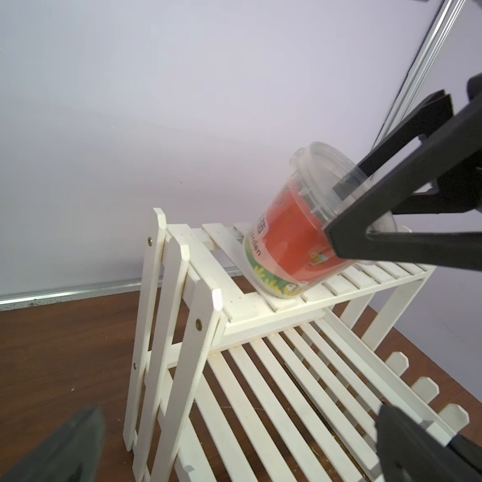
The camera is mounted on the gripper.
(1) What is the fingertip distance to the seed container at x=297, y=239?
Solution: Around 81 millimeters.
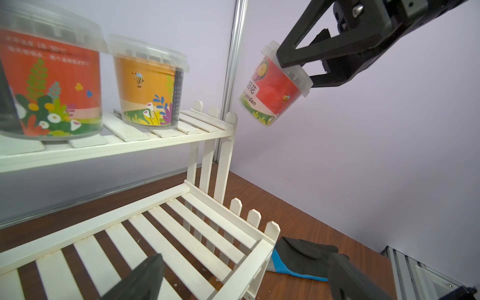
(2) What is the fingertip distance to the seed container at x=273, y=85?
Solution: Around 155 millimeters.
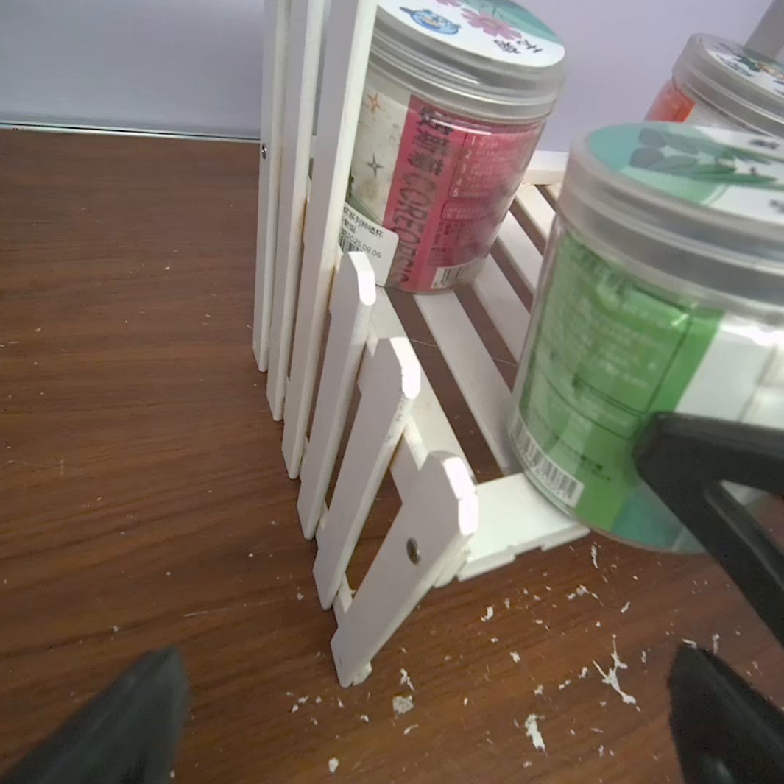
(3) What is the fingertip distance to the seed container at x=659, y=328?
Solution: Around 81 millimeters.
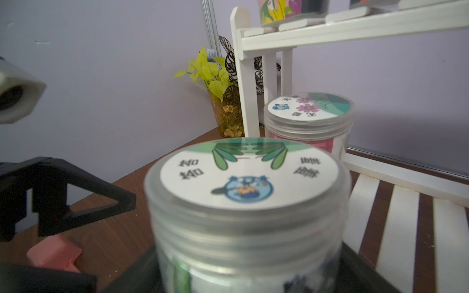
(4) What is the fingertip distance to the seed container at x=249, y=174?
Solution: Around 50 millimeters.
